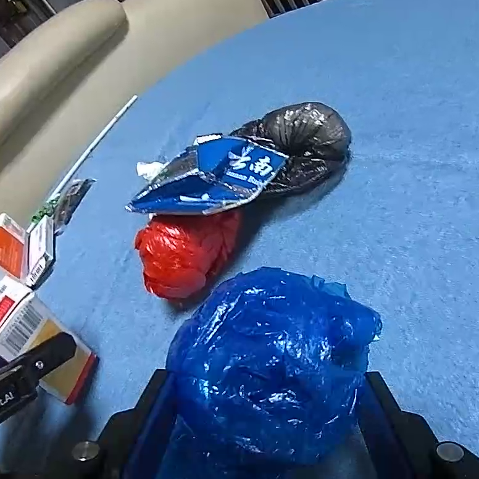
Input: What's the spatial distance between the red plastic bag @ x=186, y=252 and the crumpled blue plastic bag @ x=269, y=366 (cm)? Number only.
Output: 12.7
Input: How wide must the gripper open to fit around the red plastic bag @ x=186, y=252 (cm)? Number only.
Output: 6.0
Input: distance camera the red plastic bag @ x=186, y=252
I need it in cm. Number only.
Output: 21.7
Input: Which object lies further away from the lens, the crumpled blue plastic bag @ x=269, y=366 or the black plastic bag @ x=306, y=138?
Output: black plastic bag
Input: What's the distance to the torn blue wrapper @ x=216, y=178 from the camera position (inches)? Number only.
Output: 8.8
